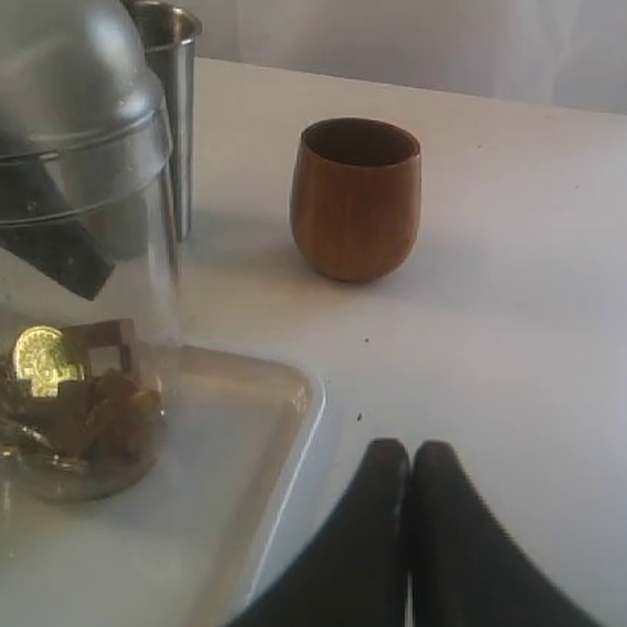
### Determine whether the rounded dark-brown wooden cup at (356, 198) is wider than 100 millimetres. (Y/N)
N.

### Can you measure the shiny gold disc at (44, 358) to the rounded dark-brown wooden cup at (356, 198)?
Roughly 183 millimetres.

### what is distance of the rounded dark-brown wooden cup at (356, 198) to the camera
Roughly 395 millimetres.

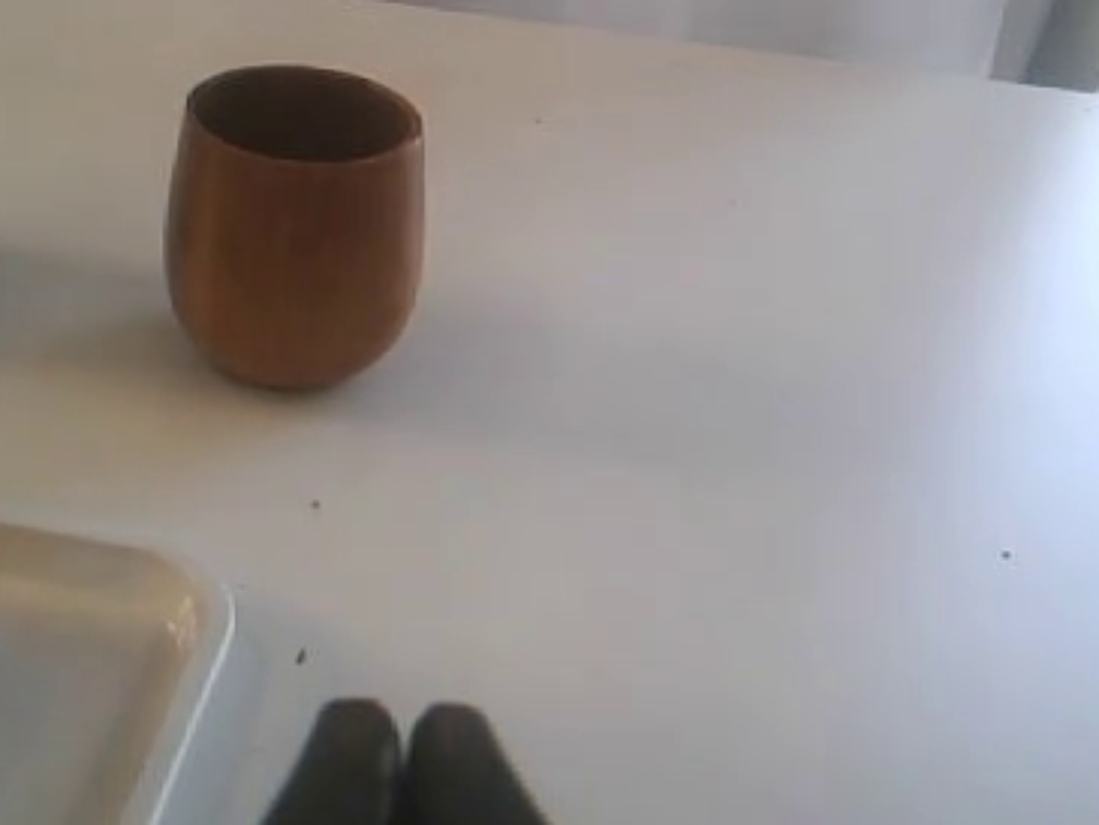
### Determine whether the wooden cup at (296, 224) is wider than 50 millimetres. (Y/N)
Y.

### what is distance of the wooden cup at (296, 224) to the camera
Roughly 396 millimetres.

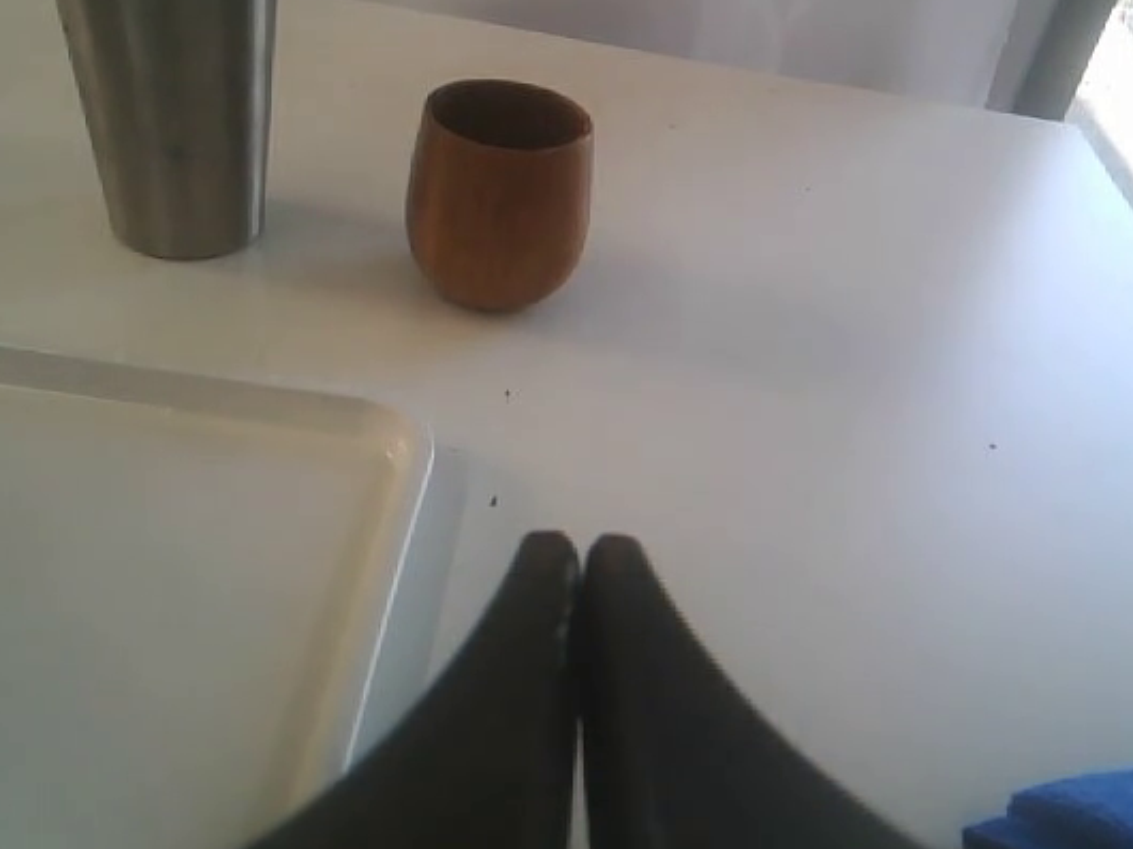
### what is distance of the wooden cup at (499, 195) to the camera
Roughly 395 millimetres.

